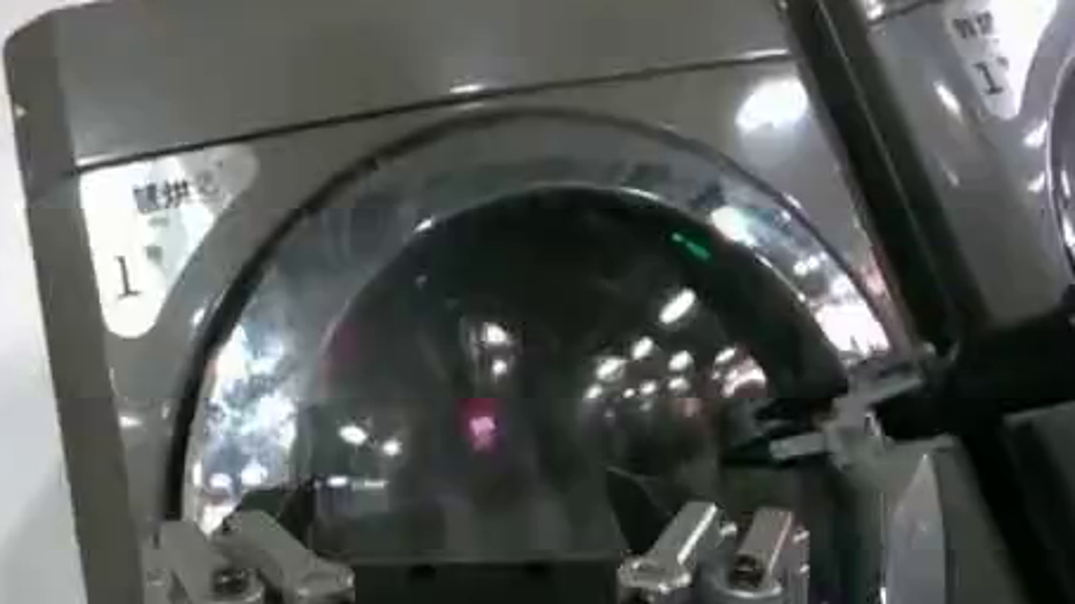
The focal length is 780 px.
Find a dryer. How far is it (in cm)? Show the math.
Location: (455, 247)
Endpoints: (62, 426), (895, 316)
Apparent size = √((895 - 62)² + (426 - 316)²) = 840 px
Actual size ≈ 56.6 cm
Depth = focal length × actual size / apparent size = 780 × 56.6 / 840 = 52.6 cm
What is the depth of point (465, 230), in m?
0.534
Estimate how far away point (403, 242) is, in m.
0.520
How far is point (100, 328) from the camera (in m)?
0.483
